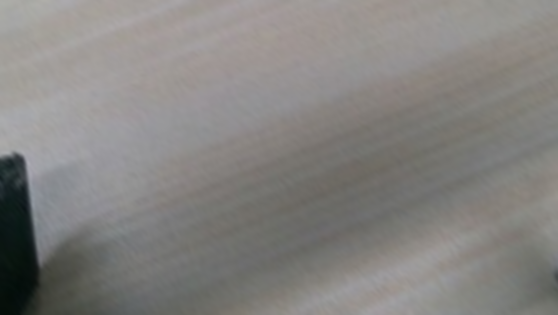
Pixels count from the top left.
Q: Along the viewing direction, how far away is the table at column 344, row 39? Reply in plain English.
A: 4.8 inches or so.
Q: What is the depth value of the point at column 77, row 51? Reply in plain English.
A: The camera is 4.6 inches from the point at column 77, row 51.
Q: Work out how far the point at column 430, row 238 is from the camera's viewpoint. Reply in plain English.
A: 4.1 inches or so.
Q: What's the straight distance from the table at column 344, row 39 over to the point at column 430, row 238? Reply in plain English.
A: They're about 1.9 inches apart.
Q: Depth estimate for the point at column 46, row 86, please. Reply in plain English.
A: The depth is 4.4 inches.
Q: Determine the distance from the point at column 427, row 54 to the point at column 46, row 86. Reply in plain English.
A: Around 3.2 inches, point to point.
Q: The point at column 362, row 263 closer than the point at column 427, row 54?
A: Yes.
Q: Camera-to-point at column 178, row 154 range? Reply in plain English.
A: 4.2 inches or so.
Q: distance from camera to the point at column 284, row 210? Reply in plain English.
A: Roughly 4.1 inches from the viewpoint.
